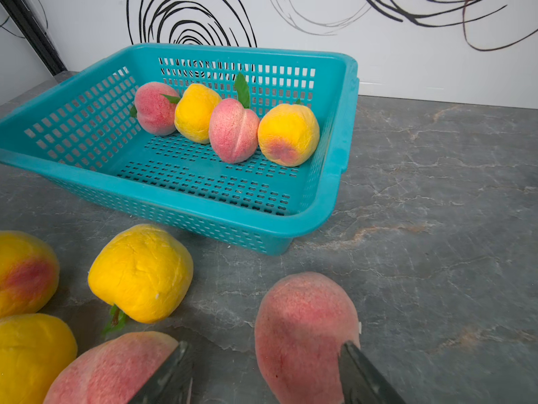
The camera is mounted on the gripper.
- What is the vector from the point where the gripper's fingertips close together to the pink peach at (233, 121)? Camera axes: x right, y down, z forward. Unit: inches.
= (-1.8, -5.6, 7.1)
